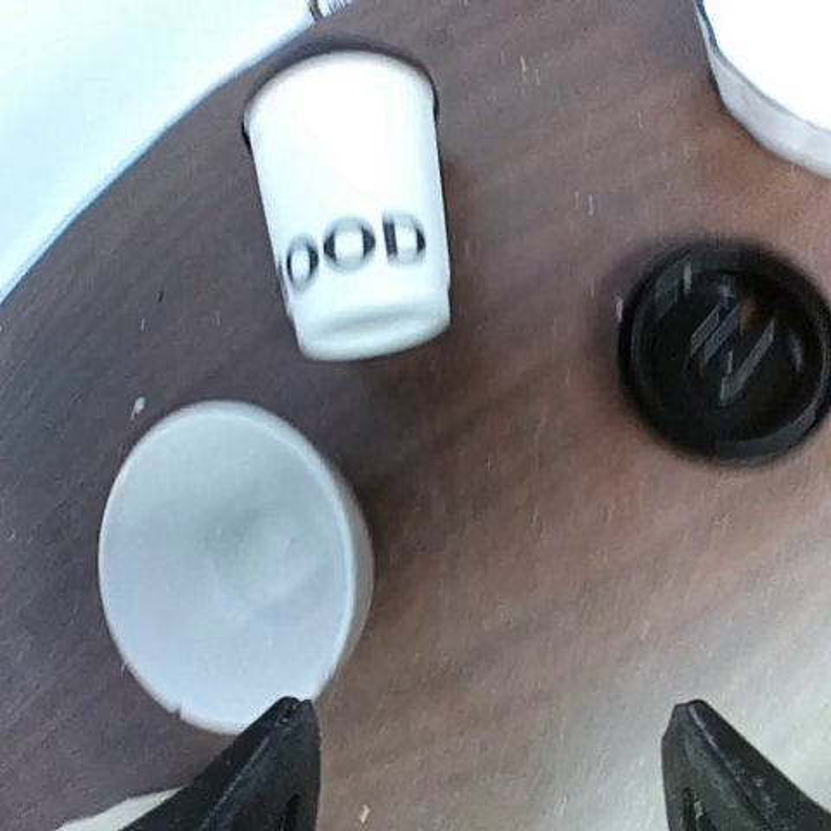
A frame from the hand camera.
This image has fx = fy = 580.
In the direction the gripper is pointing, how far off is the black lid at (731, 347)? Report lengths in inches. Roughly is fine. Looks like 6 in.
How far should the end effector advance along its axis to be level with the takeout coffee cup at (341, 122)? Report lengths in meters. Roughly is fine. Around 0.16 m to go.
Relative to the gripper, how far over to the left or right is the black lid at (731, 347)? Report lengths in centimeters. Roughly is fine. It's 10 cm right.
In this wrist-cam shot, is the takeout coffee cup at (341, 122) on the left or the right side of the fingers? It's left for the takeout coffee cup at (341, 122).
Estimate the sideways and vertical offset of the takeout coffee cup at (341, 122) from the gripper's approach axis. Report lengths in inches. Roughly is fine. Shift 2 in left and 4 in up.
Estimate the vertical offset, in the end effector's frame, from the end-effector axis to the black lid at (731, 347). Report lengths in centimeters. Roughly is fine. Move 3 cm up.
